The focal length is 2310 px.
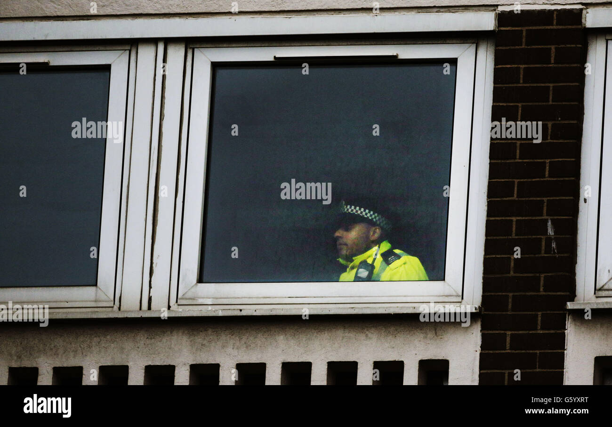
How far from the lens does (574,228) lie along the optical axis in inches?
540

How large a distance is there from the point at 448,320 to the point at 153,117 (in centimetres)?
254

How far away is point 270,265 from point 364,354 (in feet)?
3.57

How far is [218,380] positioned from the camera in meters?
13.9

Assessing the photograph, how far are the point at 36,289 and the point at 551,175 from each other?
10.8ft

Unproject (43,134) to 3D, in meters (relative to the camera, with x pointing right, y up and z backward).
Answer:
(-1.71, 0.52, -15.09)

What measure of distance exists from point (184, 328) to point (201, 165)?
124 centimetres

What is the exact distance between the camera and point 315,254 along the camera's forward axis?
1427 cm

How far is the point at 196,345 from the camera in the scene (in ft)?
45.2

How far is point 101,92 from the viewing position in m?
15.1

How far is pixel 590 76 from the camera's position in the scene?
14211mm

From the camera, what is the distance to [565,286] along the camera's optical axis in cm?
1343

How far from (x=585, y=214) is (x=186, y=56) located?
2920mm

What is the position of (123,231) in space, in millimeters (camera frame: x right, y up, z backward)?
(-1142, -112, -14492)

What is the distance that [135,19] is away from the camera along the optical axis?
1512cm

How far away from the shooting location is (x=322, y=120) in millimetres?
14711

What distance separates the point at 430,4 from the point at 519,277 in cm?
211

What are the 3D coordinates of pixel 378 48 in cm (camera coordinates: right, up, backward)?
(46, 106, -1479)
